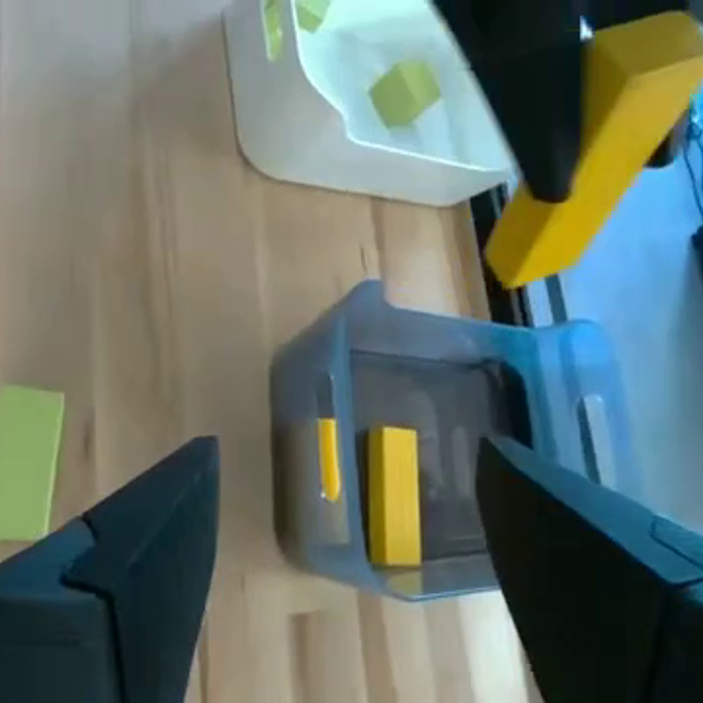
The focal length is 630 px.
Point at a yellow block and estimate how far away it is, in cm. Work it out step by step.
Pixel: (393, 440)
Edges: (391, 428), (396, 565)
Apparent size = sqrt((396 - 391)^2 + (565 - 428)^2) = 137 px
True size: about 7.3 cm
Distance from the camera = focal length * true size / apparent size = 630 * 7.3 / 137 = 33.6 cm
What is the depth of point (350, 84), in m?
0.44
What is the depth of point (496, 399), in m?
0.43
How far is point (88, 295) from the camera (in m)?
0.30
